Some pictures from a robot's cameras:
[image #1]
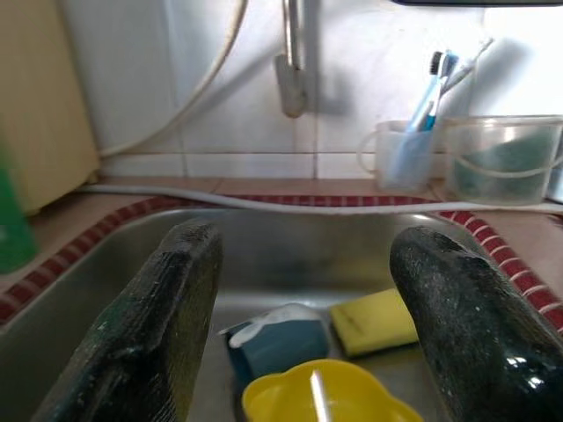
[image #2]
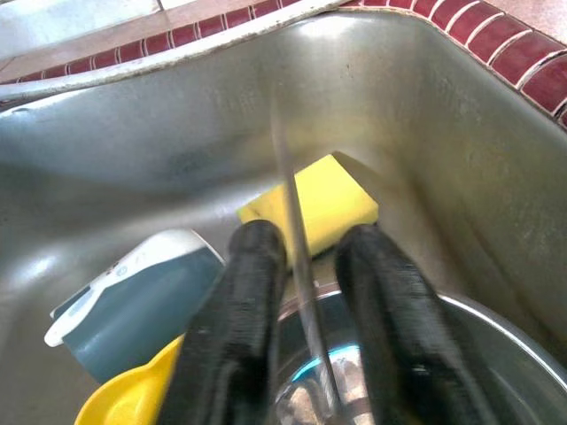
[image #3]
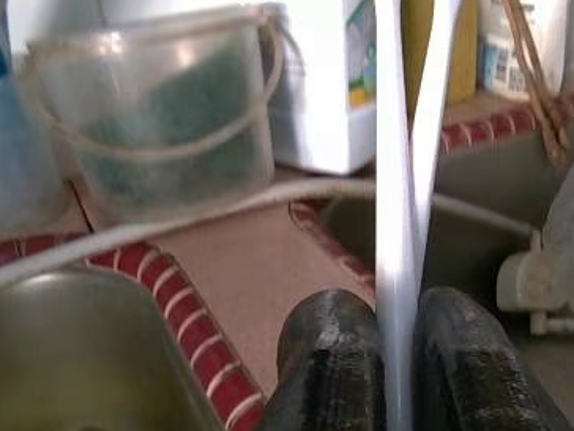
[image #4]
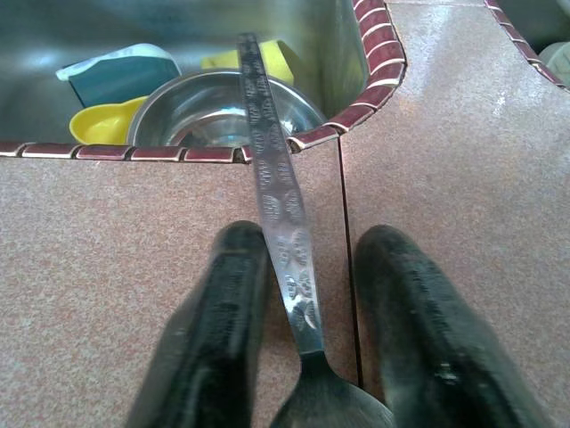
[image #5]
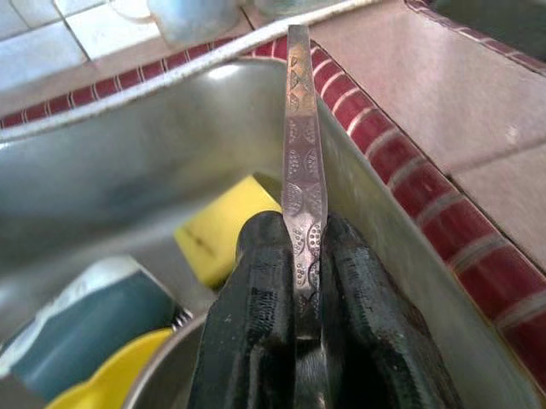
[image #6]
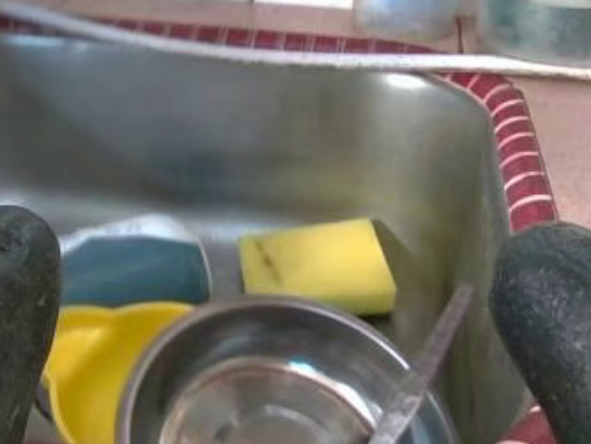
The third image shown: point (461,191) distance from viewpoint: 431 mm.
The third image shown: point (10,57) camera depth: 320 mm.
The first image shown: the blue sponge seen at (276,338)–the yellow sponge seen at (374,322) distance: 129 mm.
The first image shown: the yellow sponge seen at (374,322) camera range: 404 mm.
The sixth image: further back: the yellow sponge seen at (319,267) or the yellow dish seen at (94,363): The yellow sponge.
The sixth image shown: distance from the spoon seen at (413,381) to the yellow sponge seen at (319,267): 136 mm.
